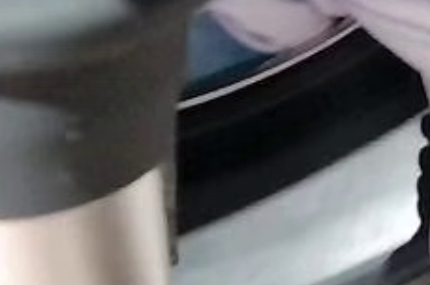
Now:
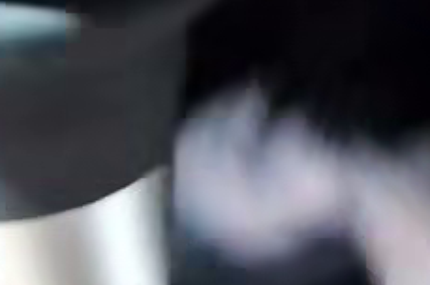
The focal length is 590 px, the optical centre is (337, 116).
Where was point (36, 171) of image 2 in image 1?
on the gripper
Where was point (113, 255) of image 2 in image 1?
on the gripper
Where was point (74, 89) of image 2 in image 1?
on the gripper
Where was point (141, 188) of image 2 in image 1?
on the gripper
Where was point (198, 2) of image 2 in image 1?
on the gripper
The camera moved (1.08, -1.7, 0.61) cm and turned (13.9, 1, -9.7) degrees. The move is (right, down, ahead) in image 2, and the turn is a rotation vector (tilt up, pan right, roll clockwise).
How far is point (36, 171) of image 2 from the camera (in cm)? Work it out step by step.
In image 1: it moves with the camera, so can't triangulate
Depth by eye ≈ 6.5 cm
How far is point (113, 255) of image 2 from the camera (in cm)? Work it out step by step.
In image 1: it moves with the camera, so can't triangulate
Depth by eye ≈ 7.6 cm
